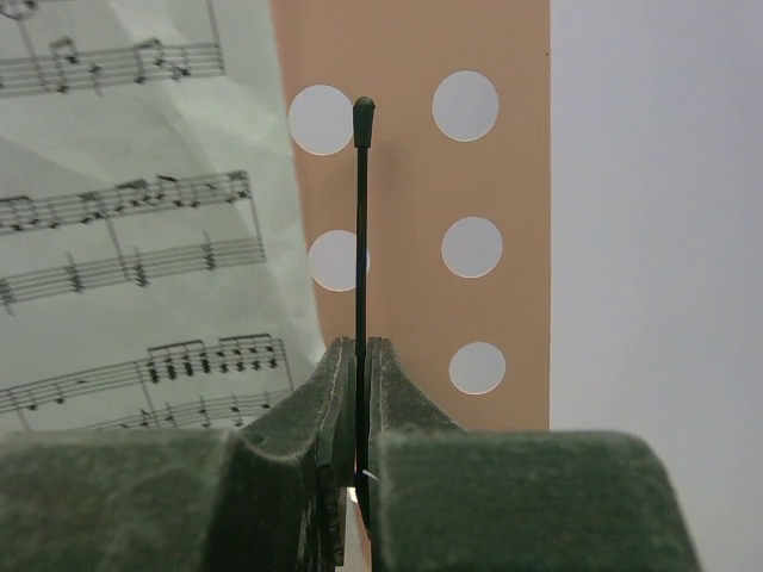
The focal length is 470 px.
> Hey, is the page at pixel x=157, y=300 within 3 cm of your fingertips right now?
no
